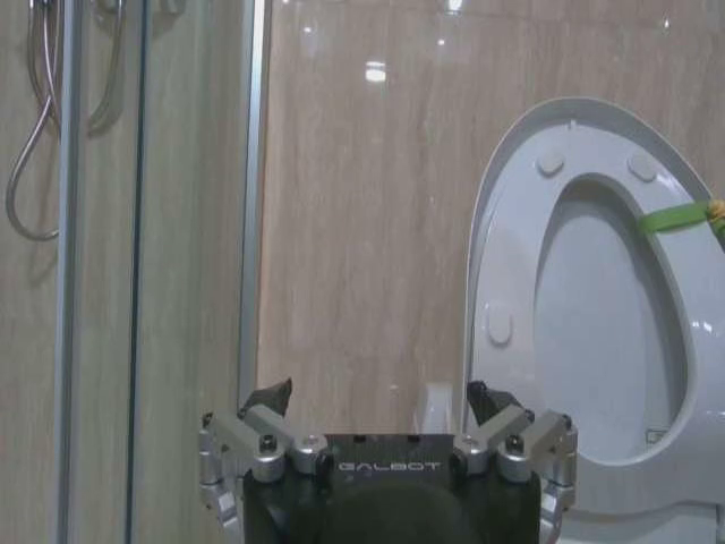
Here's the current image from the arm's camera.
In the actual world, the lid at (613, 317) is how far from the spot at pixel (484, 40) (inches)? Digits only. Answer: 21.6
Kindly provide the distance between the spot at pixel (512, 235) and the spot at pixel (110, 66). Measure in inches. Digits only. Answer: 36.3
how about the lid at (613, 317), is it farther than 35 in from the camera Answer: Nope
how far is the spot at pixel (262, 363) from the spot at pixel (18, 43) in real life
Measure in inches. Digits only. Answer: 30.8
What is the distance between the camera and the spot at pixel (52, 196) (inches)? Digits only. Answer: 33.5
